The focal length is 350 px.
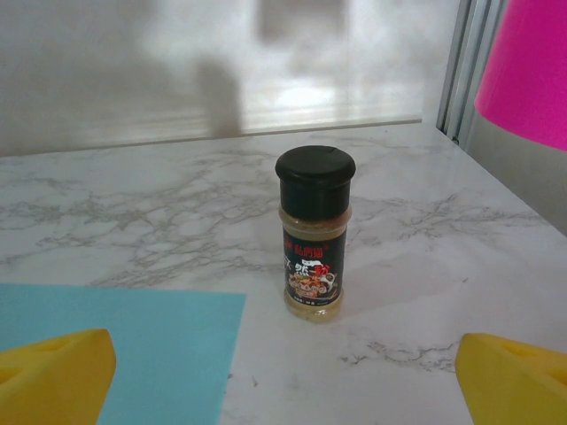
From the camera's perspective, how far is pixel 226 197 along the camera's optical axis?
0.352m

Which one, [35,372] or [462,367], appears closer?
[35,372]

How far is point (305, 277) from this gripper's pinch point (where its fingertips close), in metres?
0.109

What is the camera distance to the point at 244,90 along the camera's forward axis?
45.2 cm

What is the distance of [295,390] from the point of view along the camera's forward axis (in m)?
0.188

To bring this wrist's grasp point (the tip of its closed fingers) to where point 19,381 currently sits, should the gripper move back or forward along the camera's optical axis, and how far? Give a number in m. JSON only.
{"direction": "back", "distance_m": 0.028}

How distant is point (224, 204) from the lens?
0.341m

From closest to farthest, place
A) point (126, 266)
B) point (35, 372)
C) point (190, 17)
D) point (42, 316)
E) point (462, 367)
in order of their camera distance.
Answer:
point (35, 372), point (462, 367), point (42, 316), point (126, 266), point (190, 17)

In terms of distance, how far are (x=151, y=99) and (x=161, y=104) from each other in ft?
0.043

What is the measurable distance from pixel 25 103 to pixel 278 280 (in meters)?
0.410

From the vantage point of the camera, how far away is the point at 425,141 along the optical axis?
17.30 inches

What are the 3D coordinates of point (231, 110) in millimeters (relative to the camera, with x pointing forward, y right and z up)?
(465, -69, 141)

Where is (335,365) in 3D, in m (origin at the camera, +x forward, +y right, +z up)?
(0.199, 0.030, -0.086)

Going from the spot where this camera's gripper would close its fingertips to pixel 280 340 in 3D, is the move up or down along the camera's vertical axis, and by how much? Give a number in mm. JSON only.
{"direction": "down", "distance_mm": 41}

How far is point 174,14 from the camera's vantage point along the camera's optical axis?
1.291 feet

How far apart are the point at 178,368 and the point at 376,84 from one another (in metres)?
0.420

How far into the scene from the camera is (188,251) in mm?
286

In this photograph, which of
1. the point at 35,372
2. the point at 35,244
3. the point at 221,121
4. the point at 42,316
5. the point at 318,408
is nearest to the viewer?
the point at 35,372

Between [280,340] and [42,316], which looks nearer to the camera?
[280,340]

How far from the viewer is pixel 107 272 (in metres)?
0.271

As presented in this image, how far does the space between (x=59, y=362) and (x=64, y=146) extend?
484mm

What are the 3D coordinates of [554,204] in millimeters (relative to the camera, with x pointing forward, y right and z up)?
(343, 269, 10)

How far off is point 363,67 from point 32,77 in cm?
40.9

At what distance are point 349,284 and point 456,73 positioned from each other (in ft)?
1.191

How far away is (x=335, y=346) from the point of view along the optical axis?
0.209 metres

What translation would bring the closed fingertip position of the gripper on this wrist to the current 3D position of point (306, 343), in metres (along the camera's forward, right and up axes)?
(0.118, 0.014, -0.042)
